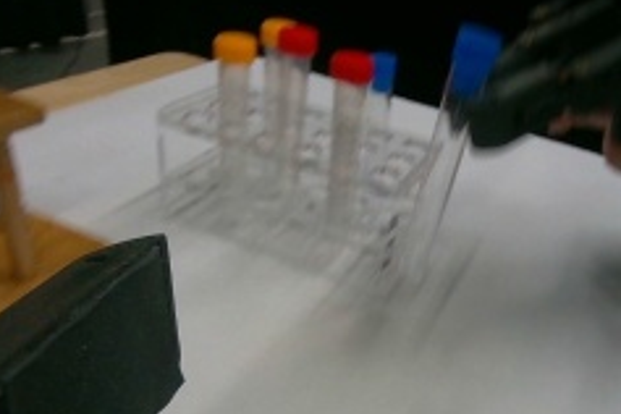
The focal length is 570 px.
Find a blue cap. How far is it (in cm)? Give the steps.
Pixel: (475, 51)
Endpoints: (453, 93), (486, 28)
Size in the image = sqrt((486 - 453)**2 + (93 - 28)**2) = 73 px
Real size ~ 2.6 cm
Depth = focal length * real size / size in the image = 570 * 2.6 / 73 = 20.3 cm
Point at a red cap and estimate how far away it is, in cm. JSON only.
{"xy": [352, 61], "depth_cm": 27.7}
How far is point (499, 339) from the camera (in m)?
0.316
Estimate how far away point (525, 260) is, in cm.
38.9
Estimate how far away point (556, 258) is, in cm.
39.8
